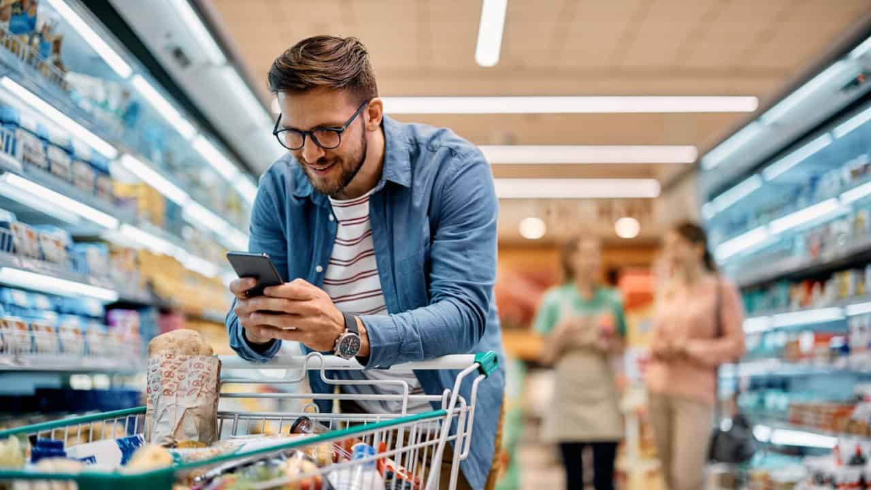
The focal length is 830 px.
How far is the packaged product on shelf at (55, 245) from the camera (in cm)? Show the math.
Endpoints: (53, 226), (53, 262)
Real size ≈ 13.4 cm
Apparent size = 262 - 226 = 36 px
Distance from the camera = focal length · real size / apparent size = 830 · 13.4 / 36 = 308.9 cm
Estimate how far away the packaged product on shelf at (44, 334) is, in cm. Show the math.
Endpoints: (38, 315), (45, 352)
Real size ≈ 13.6 cm
Apparent size = √((45 - 38)² + (352 - 315)²) = 38 px
Distance from the camera = focal length · real size / apparent size = 830 · 13.6 / 38 = 297.1 cm
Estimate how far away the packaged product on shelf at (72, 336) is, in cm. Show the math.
Endpoints: (69, 314), (72, 353)
Real size ≈ 15.4 cm
Apparent size = √((72 - 69)² + (353 - 314)²) = 39 px
Distance from the camera = focal length · real size / apparent size = 830 · 15.4 / 39 = 327.7 cm
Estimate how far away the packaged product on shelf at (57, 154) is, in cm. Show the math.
Endpoints: (53, 129), (63, 179)
Real size ≈ 18.8 cm
Apparent size = √((63 - 53)² + (179 - 129)²) = 51 px
Distance from the camera = focal length · real size / apparent size = 830 · 18.8 / 51 = 306.0 cm
